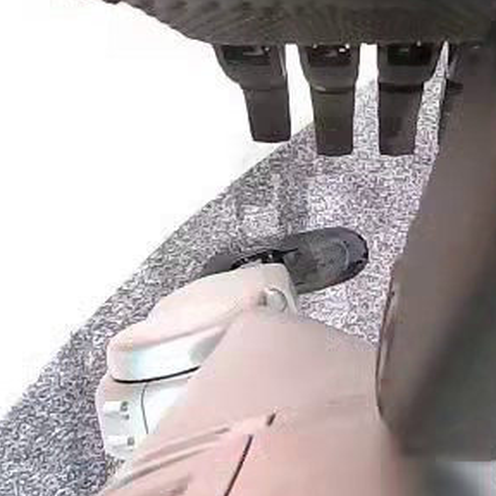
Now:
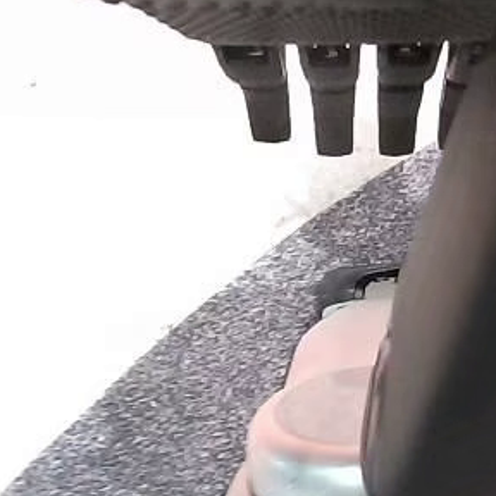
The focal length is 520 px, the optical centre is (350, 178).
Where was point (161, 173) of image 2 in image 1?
[40, 201]
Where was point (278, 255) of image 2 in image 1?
[161, 259]
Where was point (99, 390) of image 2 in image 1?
[12, 400]
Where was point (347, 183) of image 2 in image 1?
[213, 191]
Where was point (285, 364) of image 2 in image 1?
hidden
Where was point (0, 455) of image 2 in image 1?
out of view
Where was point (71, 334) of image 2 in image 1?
out of view
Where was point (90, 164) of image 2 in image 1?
out of view
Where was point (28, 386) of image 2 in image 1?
out of view
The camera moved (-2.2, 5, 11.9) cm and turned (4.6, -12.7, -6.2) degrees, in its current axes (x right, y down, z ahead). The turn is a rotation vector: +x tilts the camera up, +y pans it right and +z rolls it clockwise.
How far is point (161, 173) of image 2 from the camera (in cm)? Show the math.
Same point in image 1: (40, 201)
Lens distortion: small
With the camera's turn undone = (40, 201) rotated by (-4.6, 12.7, 6.2) degrees = (176, 214)
Shift in y = 214 − 173 = 41 px
Pixels from centre = 214 − 178 = 36 px
Depth = (focal length × move down − pixels from centre × move ahead) ÷ shift = (520 × 5 − 36 × 11.9) ÷ 41 = (2600 − 428.4) ÷ 41 = 2171.6 ÷ 41 = 53.0 cm
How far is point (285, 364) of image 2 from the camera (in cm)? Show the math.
Same point in image 1: hidden, so can't triangulate
Depth ≈ 48.2 cm
